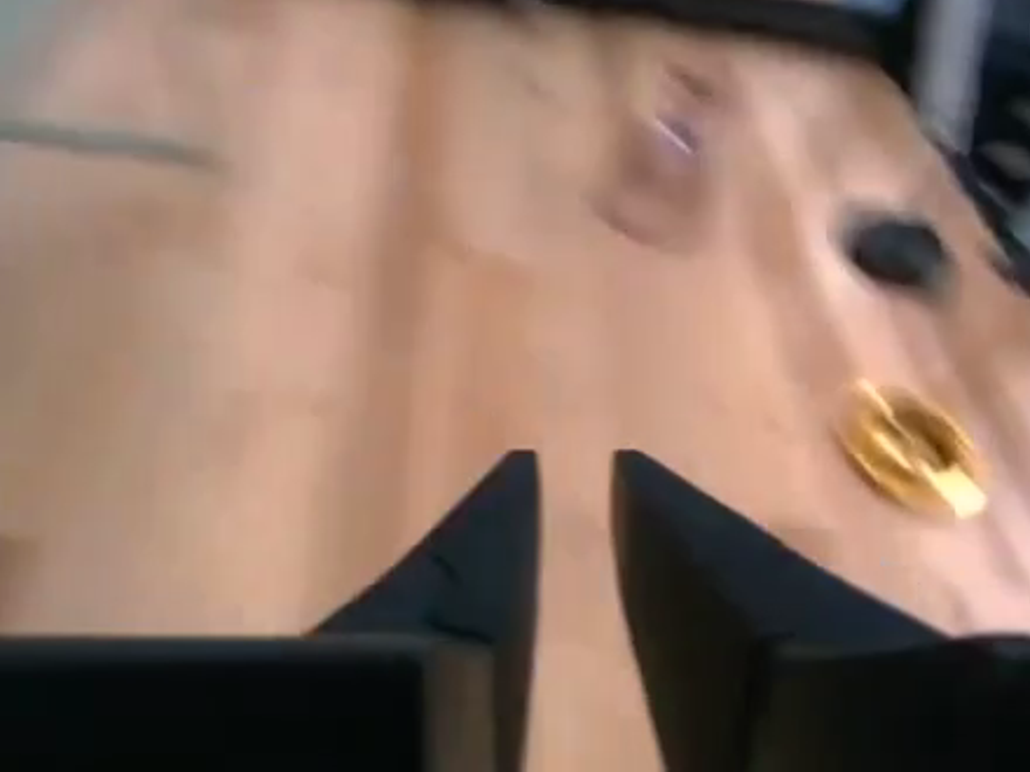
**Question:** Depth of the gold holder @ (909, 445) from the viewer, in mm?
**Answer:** roughly 361mm

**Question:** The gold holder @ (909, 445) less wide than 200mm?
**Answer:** yes

